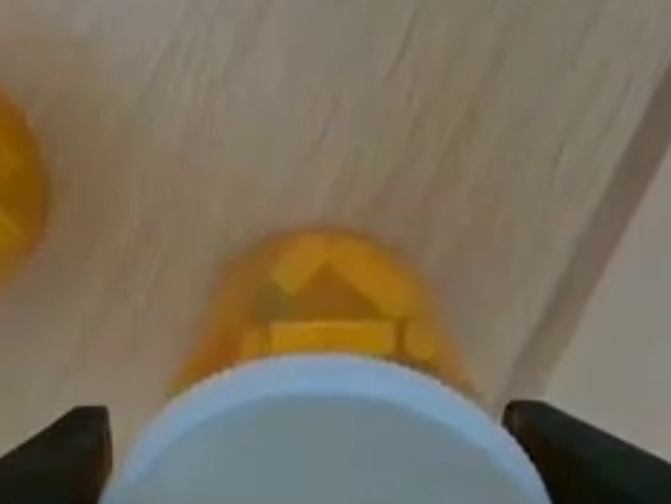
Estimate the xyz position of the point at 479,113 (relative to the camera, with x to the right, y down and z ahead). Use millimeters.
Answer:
(20, -20, 141)

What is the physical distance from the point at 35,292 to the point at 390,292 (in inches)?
2.23

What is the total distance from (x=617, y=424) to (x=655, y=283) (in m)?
0.03

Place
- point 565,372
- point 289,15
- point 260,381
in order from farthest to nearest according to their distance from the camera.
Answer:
point 565,372
point 289,15
point 260,381

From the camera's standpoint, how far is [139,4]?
13.5 cm

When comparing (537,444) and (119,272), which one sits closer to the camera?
(537,444)

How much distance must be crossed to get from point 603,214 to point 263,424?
0.420ft

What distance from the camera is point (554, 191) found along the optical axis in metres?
0.14

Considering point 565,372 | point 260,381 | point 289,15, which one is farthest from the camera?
point 565,372

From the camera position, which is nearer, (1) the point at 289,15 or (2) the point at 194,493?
(2) the point at 194,493

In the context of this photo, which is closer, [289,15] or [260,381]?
[260,381]

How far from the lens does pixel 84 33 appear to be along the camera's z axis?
0.14m

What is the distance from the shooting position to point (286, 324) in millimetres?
128

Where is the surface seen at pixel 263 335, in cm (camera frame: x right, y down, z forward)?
(-1.0, 1.1, 12.7)

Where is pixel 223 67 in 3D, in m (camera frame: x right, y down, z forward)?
(-0.017, -0.027, 0.138)

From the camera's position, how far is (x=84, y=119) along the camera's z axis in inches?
5.48

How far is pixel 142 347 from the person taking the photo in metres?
0.15

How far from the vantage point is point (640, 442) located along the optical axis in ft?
0.68

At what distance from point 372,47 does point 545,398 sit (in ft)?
0.32

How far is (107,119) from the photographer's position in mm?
139

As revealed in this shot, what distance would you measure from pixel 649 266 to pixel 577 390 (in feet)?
0.10

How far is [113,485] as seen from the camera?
8.2 centimetres

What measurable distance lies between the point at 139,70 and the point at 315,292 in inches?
1.65
